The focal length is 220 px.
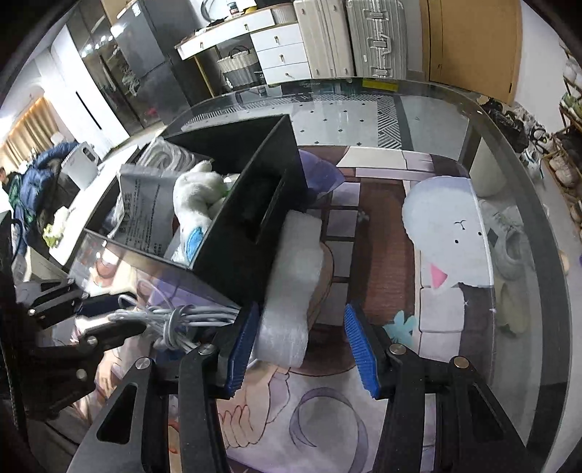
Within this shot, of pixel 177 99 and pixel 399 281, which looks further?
pixel 177 99

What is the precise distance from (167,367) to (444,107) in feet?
1.652

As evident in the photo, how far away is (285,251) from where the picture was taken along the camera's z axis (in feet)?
0.446

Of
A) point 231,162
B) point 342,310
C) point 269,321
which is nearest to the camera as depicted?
point 269,321

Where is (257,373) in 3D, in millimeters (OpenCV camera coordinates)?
(-28, 76, 125)

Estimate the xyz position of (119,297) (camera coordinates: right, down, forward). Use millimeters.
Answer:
(-155, 38, 140)

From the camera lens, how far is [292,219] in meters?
0.150

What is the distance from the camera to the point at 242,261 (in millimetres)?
112

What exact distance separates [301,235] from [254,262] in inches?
1.46

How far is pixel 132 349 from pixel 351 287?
19.7 cm

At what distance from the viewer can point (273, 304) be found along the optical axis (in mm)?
116

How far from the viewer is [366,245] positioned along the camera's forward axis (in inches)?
6.07

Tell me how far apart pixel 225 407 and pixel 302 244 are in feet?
0.397

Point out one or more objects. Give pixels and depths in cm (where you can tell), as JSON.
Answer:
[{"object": "bundled grey cable", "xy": [174, 320]}, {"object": "white foam roll", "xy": [291, 286], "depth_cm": 12.2}, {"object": "glass table", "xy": [527, 255]}, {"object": "printed mat", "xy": [381, 226], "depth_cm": 16.0}, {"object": "black box", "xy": [246, 226], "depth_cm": 11.2}, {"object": "plastic-wrapped packet", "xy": [144, 211], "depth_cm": 14.7}]

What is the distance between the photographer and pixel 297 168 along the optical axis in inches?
6.30

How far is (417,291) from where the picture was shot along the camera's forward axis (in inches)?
5.14

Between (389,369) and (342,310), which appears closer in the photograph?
(389,369)

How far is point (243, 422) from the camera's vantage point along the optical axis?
0.357ft
